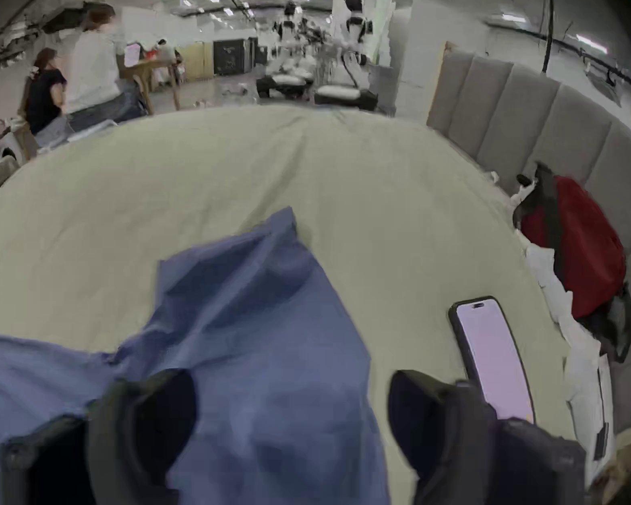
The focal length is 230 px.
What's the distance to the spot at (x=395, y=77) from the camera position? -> 2137 millimetres
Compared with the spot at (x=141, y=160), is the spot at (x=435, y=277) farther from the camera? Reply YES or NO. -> NO
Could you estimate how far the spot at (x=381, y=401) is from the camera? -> 138 millimetres
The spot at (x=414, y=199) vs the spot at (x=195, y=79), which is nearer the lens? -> the spot at (x=414, y=199)
